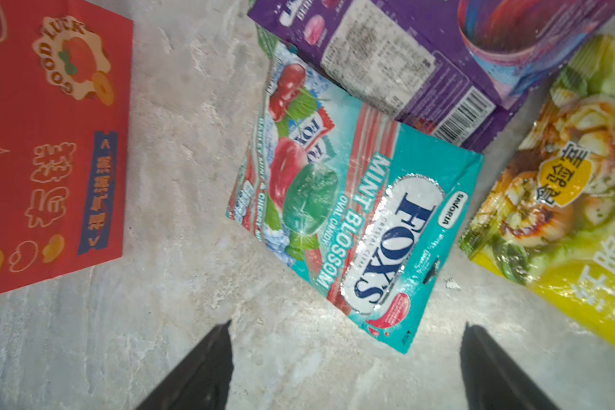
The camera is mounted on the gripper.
Would you say the purple packet sits to the right of the claw?
yep
Would the gripper's fingertips pass the purple packet on a forward move of 50 millimeters?
nope
